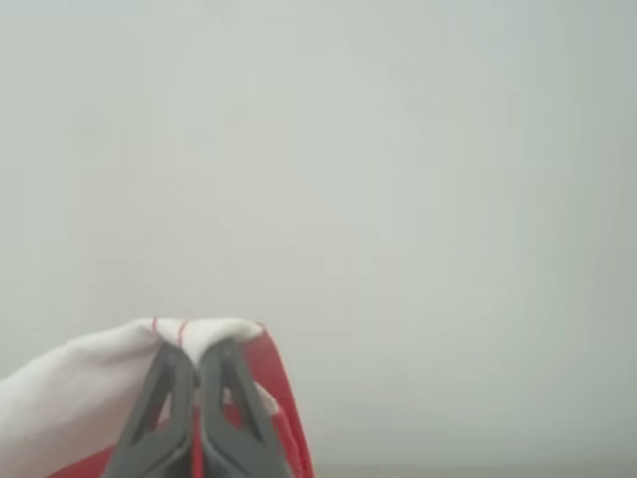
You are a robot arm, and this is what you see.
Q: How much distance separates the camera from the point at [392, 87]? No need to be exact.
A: around 54 centimeters
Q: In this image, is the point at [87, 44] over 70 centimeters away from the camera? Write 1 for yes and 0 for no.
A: 0
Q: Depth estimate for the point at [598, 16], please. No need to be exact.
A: around 52 centimeters
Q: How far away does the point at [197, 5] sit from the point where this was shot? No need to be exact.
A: around 54 centimeters
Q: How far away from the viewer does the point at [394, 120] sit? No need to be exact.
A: around 55 centimeters
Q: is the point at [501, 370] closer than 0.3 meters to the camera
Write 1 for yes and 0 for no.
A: 0
